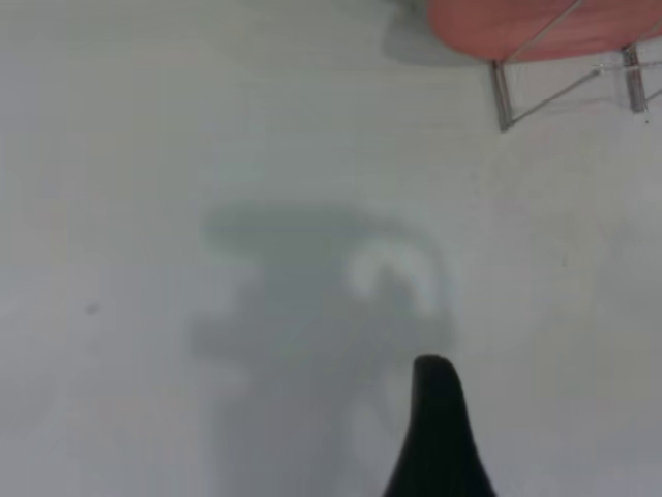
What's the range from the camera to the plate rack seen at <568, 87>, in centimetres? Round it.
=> 41 centimetres
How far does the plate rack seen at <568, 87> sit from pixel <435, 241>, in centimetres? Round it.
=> 13 centimetres
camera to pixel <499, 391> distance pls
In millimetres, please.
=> 413 millimetres
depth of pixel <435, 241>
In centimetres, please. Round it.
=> 41 centimetres
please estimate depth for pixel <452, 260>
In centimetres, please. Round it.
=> 41 centimetres
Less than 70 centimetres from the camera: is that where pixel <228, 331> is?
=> yep
